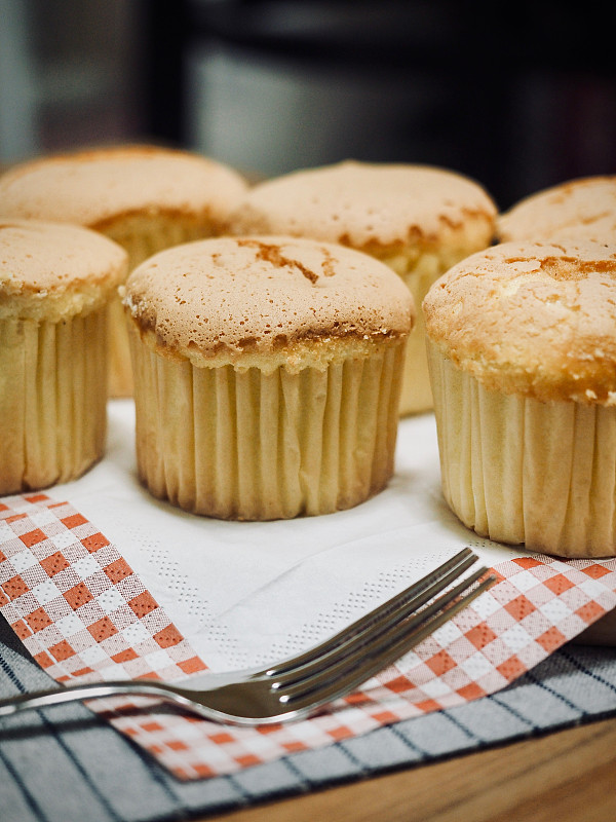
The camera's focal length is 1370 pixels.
What's your best estimate of how long the fork tine near (383, 648) is?
4.8 cm
Planning a pinch grasp on the cupcake near (266, 376): how wide is it?
6.4 cm
How long is the cracked cupcake crust near (263, 300) in reality?
6.4 cm
How far away from the viewer does the cracked cupcake crust near (263, 300) sit?
30.2 cm
What's the end-to-end length of the fluted cupcake wrapper near (267, 433)?
5.9 cm
